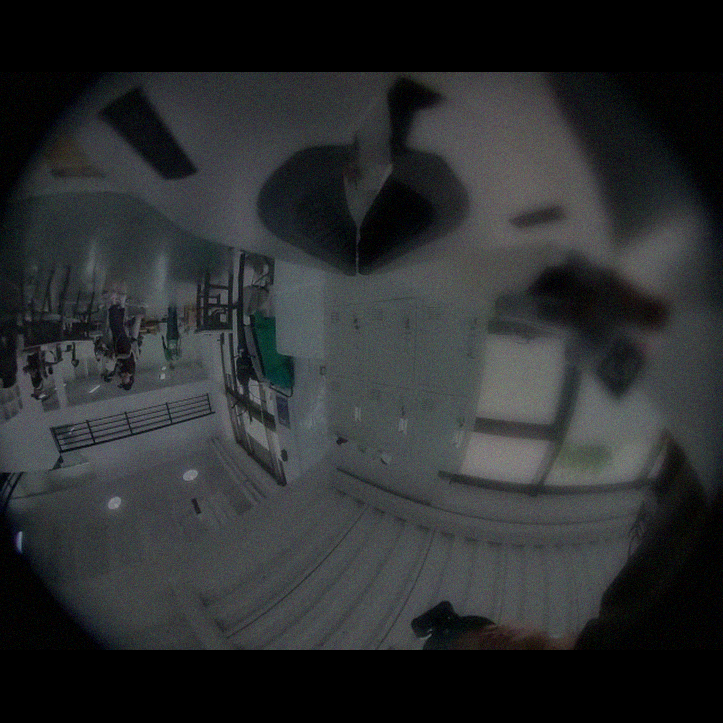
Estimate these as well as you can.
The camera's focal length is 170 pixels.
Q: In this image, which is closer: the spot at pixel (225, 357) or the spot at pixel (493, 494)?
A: The nearer to the camera, of the spot at pixel (225, 357) and the spot at pixel (493, 494), is the spot at pixel (493, 494).
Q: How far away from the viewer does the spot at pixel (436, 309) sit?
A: The camera sees the spot at pixel (436, 309) at a depth of 0.74 m.
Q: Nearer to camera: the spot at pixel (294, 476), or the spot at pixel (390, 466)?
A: Comparing the spot at pixel (294, 476) with the spot at pixel (390, 466), the nearer to the camera is the spot at pixel (390, 466).
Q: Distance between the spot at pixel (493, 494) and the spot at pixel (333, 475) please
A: The distance separating the spot at pixel (493, 494) and the spot at pixel (333, 475) is roughly 1.74 m.
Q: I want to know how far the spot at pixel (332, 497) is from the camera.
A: The spot at pixel (332, 497) is at a depth of 1.65 m.
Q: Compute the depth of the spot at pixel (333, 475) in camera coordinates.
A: The camera sees the spot at pixel (333, 475) at a depth of 1.78 m.
